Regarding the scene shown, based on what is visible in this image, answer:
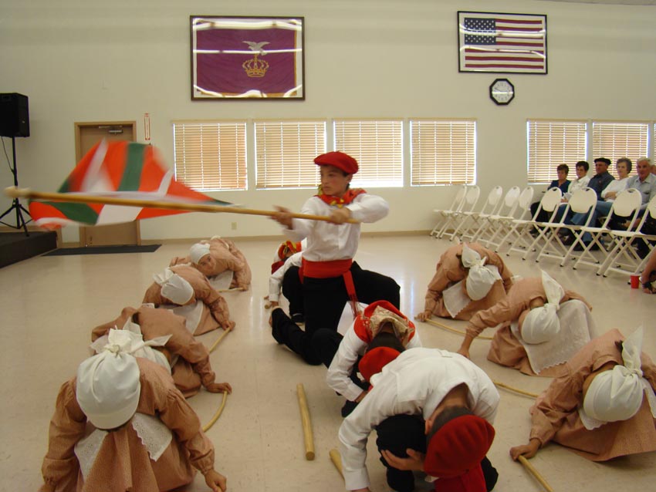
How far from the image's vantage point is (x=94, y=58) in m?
8.88

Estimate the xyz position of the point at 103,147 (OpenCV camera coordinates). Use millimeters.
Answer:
(-926, -405, 2145)

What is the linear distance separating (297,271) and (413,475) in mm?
2159

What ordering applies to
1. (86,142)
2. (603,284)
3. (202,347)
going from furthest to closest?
(86,142), (603,284), (202,347)

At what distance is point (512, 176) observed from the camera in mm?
10031

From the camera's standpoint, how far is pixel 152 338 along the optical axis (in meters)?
2.37

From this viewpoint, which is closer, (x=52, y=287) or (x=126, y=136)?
(x=52, y=287)

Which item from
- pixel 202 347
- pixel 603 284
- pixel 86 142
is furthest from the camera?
pixel 86 142

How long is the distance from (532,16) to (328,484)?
10.1 meters

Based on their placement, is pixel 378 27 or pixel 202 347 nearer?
pixel 202 347

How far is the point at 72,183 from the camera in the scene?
2018 mm

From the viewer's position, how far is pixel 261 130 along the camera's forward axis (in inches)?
368

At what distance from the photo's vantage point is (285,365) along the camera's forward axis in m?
3.15

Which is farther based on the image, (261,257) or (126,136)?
(126,136)

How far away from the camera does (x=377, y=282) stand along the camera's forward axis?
3061 mm

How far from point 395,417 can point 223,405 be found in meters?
1.20

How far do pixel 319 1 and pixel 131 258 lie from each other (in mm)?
5525

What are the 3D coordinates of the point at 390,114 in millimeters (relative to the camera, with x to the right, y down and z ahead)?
(1148, -2432, 9633)

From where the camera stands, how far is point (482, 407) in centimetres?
160

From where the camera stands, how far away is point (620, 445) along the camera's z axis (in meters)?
2.02

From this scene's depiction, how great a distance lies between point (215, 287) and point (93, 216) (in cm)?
322

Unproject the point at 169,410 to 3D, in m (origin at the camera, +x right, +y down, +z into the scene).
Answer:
(-0.53, 0.55, 1.73)

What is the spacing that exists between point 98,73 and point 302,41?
355cm
